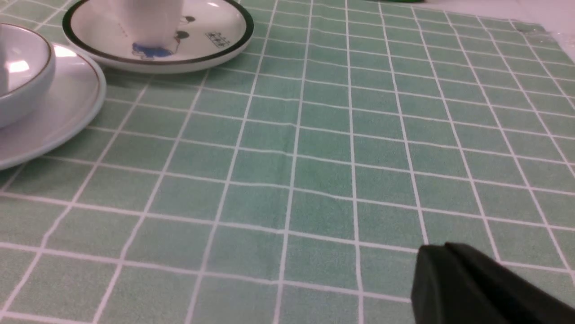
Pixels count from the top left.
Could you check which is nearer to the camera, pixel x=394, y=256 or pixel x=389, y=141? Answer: pixel x=394, y=256
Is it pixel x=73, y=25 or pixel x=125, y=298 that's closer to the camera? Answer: pixel x=125, y=298
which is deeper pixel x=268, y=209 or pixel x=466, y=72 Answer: pixel x=466, y=72
